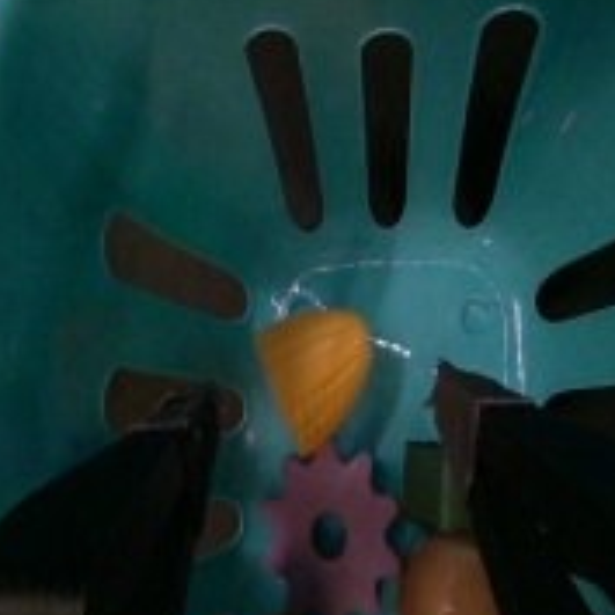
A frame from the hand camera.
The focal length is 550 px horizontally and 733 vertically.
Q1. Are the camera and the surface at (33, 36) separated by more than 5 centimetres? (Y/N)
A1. Y

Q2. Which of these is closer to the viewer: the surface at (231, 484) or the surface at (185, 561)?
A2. surface at (185, 561)

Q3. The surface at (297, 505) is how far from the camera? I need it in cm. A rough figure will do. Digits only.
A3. 20

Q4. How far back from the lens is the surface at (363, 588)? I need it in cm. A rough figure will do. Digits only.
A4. 19

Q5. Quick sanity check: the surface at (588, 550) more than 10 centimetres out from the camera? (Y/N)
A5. N

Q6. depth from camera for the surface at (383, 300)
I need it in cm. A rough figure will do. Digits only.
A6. 21

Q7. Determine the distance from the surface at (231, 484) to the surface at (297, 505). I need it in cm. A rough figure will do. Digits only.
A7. 3

